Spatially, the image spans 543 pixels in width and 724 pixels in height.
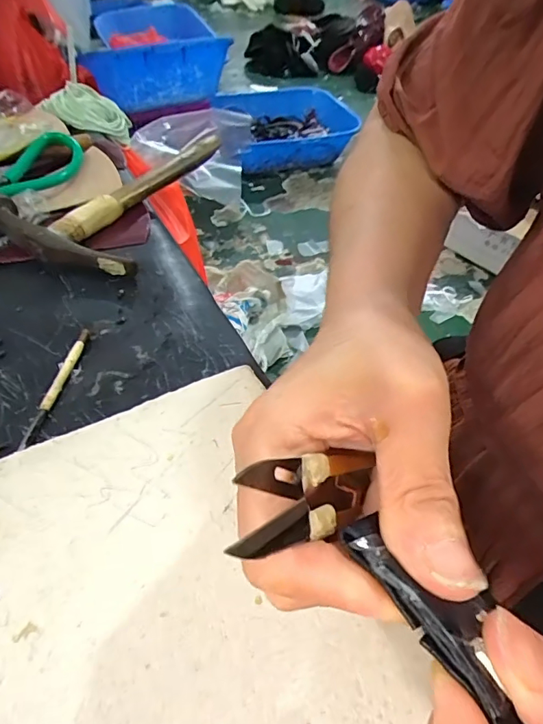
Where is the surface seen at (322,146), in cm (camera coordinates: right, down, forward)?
(22.5, -94.8, 212.7)

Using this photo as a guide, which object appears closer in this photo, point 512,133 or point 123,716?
point 123,716

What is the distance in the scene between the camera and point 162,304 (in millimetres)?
349

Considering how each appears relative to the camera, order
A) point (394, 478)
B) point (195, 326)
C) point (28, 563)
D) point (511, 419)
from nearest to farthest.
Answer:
point (394, 478) < point (28, 563) < point (511, 419) < point (195, 326)

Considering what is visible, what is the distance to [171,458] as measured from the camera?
241 mm

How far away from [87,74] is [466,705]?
1.694 metres

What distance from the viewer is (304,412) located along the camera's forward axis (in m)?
0.146

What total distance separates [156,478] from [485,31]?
24.9cm

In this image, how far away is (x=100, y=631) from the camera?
189 millimetres

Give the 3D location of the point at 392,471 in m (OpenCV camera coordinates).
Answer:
(0.034, 0.031, 0.137)

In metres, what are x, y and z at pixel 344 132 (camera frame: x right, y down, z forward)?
(0.326, -1.024, 2.161)

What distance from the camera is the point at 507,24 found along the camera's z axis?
204 mm

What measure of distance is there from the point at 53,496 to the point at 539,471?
8.97 inches

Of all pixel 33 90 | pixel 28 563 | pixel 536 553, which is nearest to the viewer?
pixel 28 563

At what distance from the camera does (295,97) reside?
2.559 m

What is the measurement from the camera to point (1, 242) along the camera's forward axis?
1.279 ft

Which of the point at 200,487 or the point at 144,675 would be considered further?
the point at 200,487

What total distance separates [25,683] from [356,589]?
0.138m

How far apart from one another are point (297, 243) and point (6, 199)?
4.632ft

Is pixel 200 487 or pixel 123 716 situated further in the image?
pixel 200 487

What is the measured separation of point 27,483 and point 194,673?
4.58 inches

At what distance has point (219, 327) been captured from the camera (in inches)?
13.24

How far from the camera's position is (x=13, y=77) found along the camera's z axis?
4.714ft
